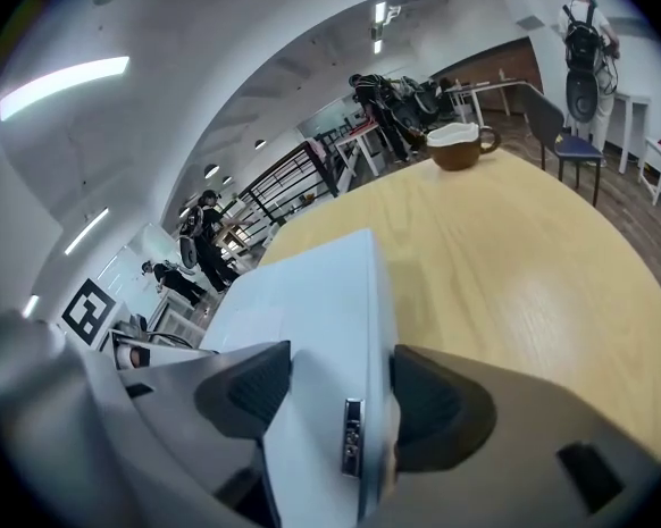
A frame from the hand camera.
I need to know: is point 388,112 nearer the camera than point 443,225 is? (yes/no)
no

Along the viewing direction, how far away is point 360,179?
2.834 m

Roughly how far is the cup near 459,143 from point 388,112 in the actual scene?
2.682 m

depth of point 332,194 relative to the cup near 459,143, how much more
2.383 m

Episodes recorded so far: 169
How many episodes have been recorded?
So far, 169 episodes have been recorded.

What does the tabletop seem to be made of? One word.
Wood

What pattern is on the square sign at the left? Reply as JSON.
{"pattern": "black and white blocky marker"}

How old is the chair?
Can't tell from the photo.

